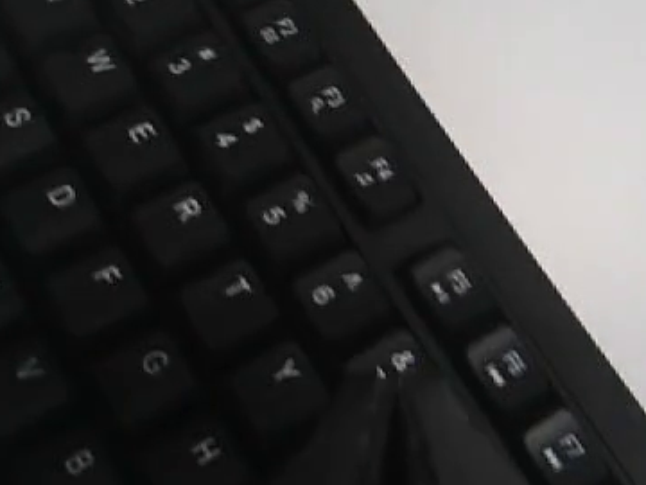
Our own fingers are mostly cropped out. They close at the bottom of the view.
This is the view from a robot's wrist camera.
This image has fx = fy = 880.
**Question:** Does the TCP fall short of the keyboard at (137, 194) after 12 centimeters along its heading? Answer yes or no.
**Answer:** no

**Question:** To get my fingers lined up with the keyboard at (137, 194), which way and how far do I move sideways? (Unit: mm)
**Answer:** left by 48 millimeters

